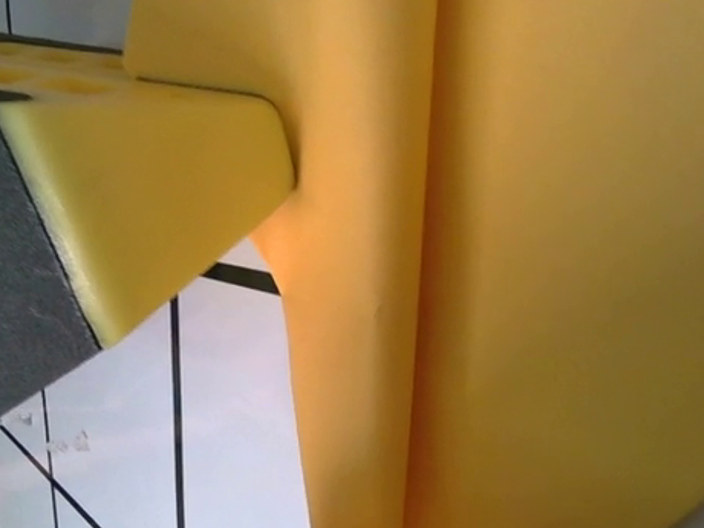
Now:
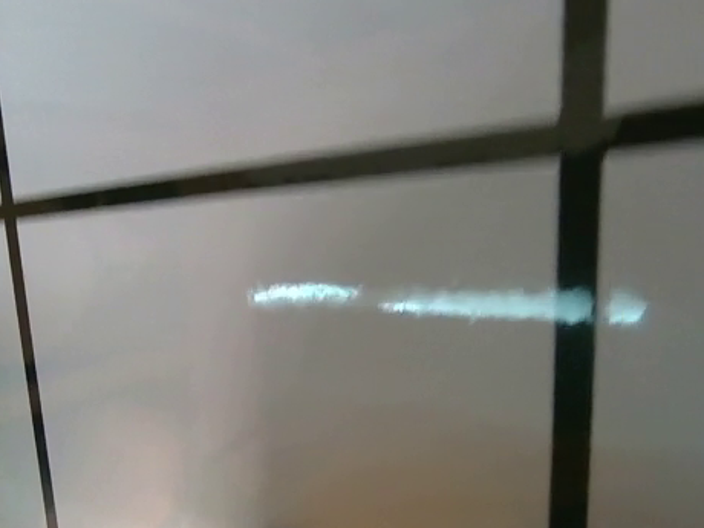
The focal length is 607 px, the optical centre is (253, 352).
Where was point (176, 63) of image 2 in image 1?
out of view
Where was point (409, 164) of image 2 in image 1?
out of view
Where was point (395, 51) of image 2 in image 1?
out of view
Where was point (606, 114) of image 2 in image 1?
out of view
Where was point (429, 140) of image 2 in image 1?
out of view
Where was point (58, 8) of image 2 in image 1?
out of view
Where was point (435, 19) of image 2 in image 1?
out of view
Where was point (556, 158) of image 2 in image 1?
out of view
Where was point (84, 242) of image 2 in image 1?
out of view
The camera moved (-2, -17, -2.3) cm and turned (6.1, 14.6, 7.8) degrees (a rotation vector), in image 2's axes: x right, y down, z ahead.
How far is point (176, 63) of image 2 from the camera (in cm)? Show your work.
In image 1: out of view, so can't triangulate
Depth by eye ≈ 8.7 cm
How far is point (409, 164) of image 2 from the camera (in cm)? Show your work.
In image 1: out of view, so can't triangulate
Depth by eye ≈ 7.1 cm
